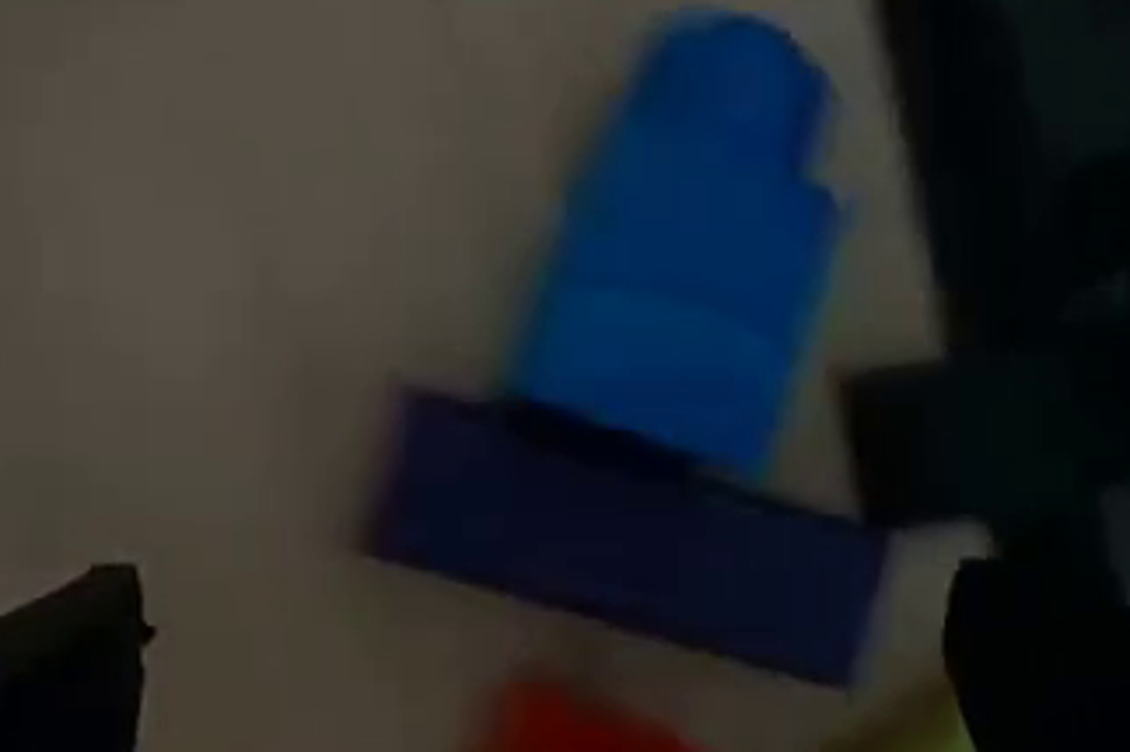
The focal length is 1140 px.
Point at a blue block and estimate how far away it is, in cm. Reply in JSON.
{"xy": [530, 515], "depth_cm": 15.9}
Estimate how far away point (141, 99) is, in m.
0.166
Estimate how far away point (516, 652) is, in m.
0.173
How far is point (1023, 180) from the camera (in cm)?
18.1
